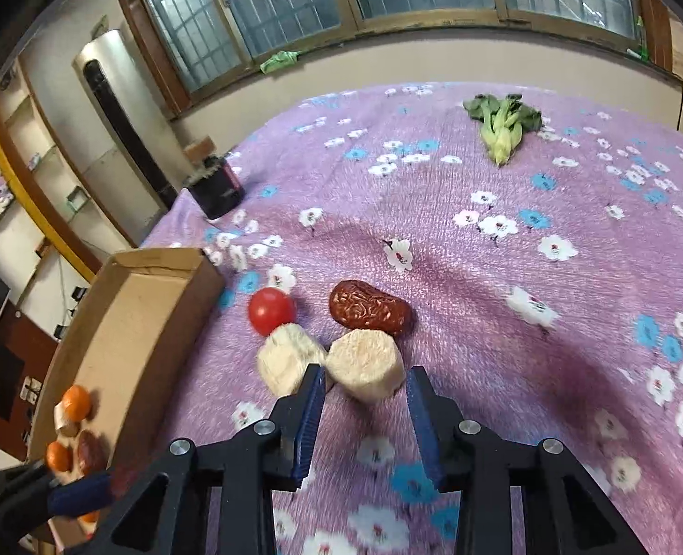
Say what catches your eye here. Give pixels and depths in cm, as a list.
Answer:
- red tomato (270, 310): 15.4 cm
- green leafy vegetable (502, 127): 22.3 cm
- pale banana chunk (367, 368): 11.5 cm

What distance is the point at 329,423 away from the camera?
0.128 metres

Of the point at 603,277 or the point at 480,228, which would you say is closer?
the point at 603,277

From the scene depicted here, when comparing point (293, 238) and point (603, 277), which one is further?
point (293, 238)

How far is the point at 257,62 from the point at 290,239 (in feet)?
5.142

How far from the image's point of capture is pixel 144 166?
4.535 ft

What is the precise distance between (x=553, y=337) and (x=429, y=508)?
9.0 centimetres

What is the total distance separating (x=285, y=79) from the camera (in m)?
1.136

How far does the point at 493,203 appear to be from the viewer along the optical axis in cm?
18.8

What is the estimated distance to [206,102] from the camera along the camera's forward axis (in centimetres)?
137.8

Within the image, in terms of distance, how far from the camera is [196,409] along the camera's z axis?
15.6 centimetres

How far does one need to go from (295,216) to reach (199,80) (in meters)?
2.052

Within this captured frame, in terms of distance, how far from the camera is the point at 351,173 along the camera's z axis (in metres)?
0.272

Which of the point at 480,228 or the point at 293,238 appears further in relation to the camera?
the point at 293,238

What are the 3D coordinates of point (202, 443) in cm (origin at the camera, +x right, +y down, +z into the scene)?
(-8.6, 9.8, 13.9)

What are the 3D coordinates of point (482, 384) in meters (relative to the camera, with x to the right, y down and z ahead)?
(0.064, 0.048, 0.113)

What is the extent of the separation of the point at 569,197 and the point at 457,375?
0.573 ft

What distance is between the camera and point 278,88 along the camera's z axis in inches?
46.87
